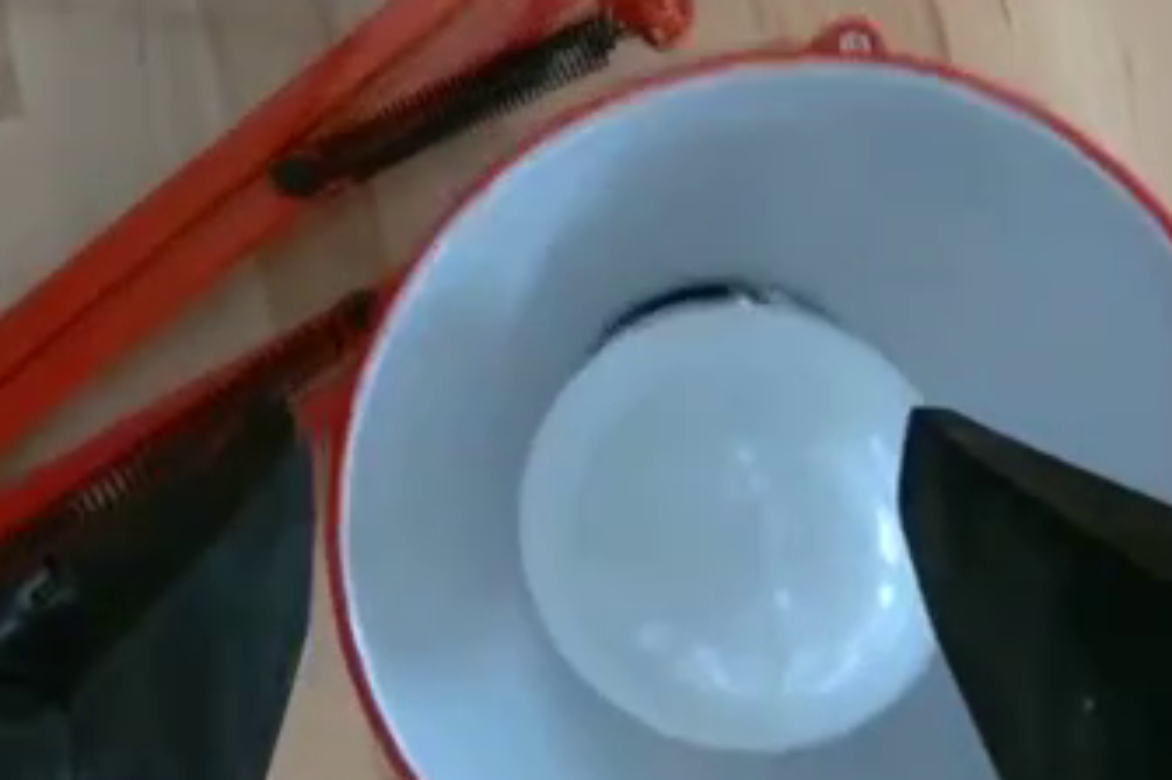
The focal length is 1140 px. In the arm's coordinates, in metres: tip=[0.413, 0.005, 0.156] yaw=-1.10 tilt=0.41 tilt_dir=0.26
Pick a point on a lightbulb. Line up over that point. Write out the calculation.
Lightbulb: pixel (718, 575)
Going straight down, the gripper lands at: (552, 416)
Error right in the image ≈ 0.021 m
Error up in the image ≈ -0.020 m
Image right, in the arm's axes = (cos(yaw), sin(yaw)) = (cos(-1.10), sin(-1.10)) = (0.454, -0.891)
Image up, in the arm's axes = (-sin(yaw), cos(yaw)) = (0.891, 0.454)
Move = error right × image right + error up × image up = 0.021 × (0.454, -0.891) + (-0.020) × (0.891, 0.454) = (-0.008, -0.028) m
Goal = tip + move = (0.413, 0.005) + (-0.008, -0.028) = (0.405, -0.023) m
Distance to move = √((-0.008)² + (-0.028)²) = 0.029 m
Lined up to begin with (within 0.02 m)? 0.029 ≥ 0.02, so no
